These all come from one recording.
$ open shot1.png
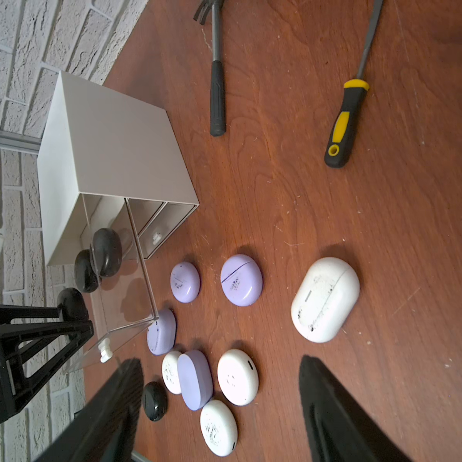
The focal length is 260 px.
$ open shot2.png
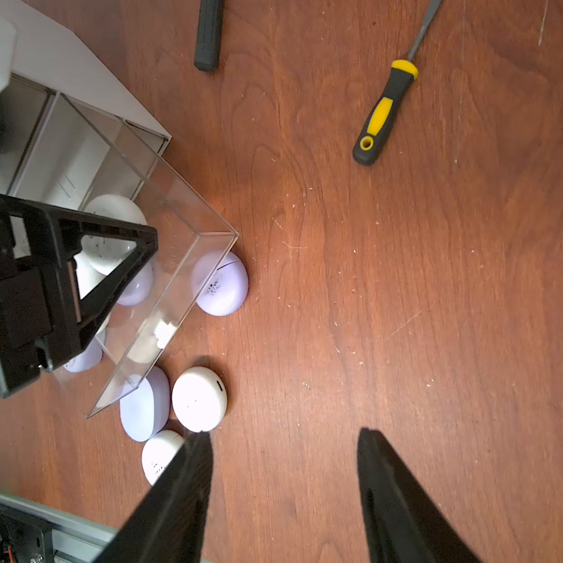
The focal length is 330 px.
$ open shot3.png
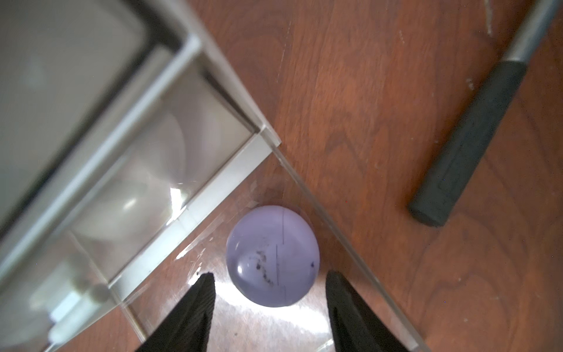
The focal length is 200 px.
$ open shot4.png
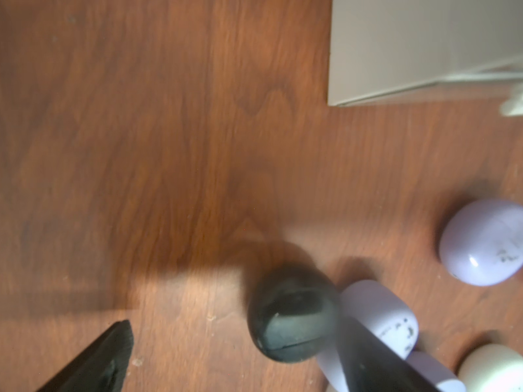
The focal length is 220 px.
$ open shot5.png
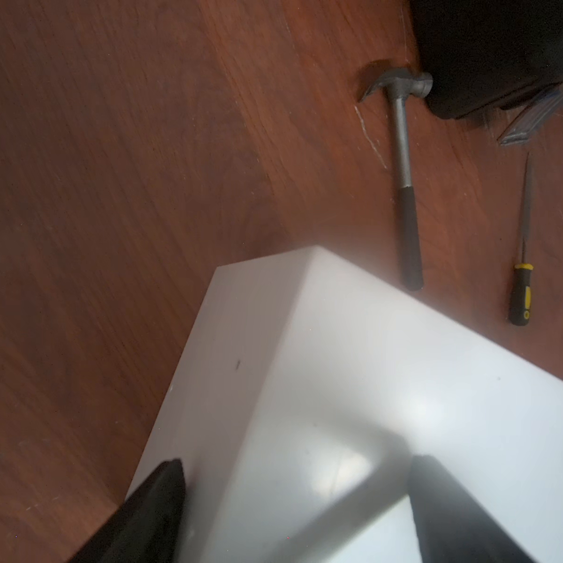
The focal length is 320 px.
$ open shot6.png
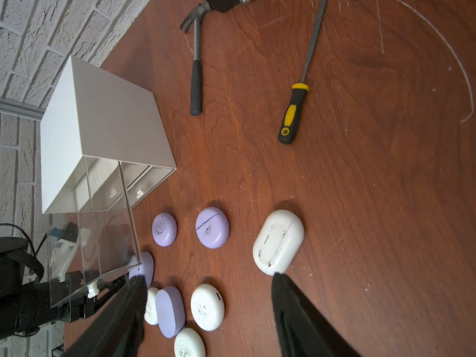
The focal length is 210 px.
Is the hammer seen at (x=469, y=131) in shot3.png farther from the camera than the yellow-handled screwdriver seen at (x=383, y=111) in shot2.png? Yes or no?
No
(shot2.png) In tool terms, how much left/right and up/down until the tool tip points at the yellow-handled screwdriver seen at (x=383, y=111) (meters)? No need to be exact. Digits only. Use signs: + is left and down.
-0.06, -0.08
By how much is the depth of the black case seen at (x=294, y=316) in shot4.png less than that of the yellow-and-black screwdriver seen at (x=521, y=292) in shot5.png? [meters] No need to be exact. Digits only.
0.23
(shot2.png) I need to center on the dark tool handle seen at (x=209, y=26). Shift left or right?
left
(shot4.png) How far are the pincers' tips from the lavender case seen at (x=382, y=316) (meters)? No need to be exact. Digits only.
0.07
